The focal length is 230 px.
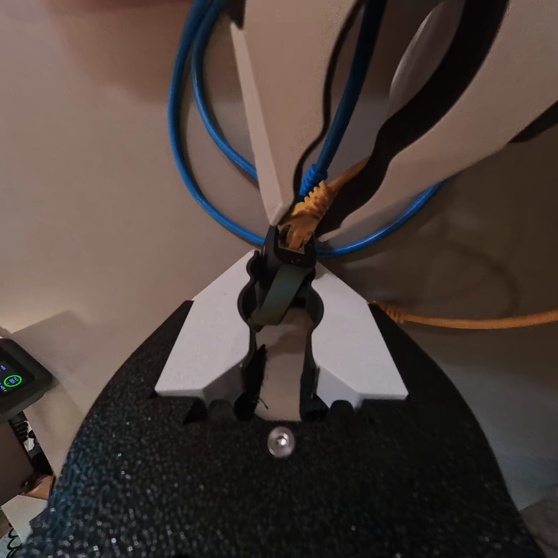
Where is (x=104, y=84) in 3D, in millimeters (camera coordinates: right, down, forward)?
(-122, -137, 164)

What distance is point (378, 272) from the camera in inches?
6.34

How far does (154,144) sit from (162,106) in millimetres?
24

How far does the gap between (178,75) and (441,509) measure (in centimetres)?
22.1

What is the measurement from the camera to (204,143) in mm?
162

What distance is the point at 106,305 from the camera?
0.222 meters

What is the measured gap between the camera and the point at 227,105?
15.2 centimetres

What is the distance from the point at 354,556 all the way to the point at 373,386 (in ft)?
0.113

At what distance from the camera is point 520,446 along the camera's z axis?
0.173m

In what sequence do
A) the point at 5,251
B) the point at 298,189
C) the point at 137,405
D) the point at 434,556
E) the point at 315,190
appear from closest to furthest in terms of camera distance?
the point at 434,556
the point at 137,405
the point at 298,189
the point at 315,190
the point at 5,251

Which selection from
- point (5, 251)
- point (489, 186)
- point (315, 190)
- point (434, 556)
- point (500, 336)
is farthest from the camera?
point (5, 251)

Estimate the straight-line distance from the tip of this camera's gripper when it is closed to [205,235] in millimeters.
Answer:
66

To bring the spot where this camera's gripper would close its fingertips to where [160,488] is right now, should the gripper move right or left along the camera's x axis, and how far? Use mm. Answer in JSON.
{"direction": "left", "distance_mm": 22}

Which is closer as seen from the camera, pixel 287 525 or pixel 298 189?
pixel 287 525

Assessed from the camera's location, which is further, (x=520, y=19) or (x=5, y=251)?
(x=5, y=251)

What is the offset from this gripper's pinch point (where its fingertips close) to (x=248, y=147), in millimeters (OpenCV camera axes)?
(-20, -73, 4)

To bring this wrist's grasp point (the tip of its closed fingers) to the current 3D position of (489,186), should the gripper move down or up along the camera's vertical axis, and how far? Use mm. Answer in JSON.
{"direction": "up", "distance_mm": 38}

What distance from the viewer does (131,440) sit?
5.3 cm

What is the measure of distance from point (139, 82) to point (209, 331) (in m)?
0.185

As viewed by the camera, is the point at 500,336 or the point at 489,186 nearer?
the point at 489,186

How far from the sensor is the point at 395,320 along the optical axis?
159 millimetres

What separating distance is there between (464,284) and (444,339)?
0.136 ft

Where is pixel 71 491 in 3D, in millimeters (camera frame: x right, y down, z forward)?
(-40, 41, 46)

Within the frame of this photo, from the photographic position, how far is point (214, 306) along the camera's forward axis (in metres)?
0.092

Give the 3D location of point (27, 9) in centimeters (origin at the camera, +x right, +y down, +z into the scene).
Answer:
(-17.3, -18.5, 16.1)

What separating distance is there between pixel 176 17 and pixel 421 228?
7.88 inches

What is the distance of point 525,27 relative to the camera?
4.0 cm
